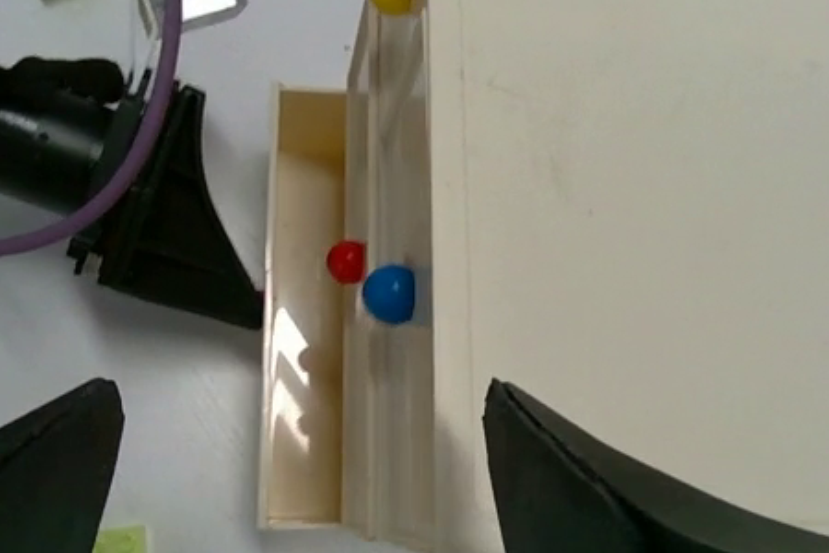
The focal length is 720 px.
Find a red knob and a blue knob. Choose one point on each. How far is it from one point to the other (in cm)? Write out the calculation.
Red knob: at (345, 258), depth ≈ 30.4 cm
Blue knob: at (387, 292), depth ≈ 22.0 cm
Gap in the image plane ≈ 2.0 cm
Depth gap = 30.4 - 22.0 = 8.4 cm
Total distance = sqrt(gap in the image plane^2 + depth gap^2) = sqrt(2.0^2 + 8.4^2) = 8.6 cm
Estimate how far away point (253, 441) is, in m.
0.404
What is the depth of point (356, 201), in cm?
31.3
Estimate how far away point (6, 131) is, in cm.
31.0
